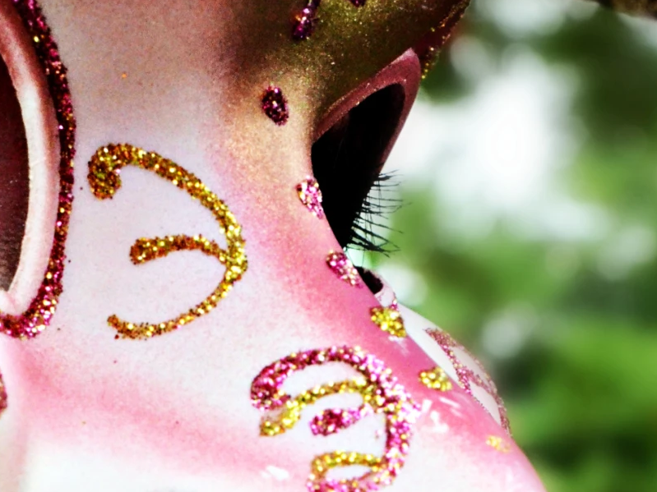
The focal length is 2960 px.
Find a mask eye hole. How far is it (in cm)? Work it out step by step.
Pixel: (357, 162)
Opposite edges: (335, 237), (384, 86)
Span in the image = √((384 - 335)² + (237 - 86)²) = 159 px
Real span ≈ 1.9 cm
Depth = focal length · real span / span in the image = 2960 · 1.9 / 159 = 35.4 cm
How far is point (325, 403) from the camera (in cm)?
31.2
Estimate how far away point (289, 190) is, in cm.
32.0
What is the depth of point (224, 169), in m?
0.315
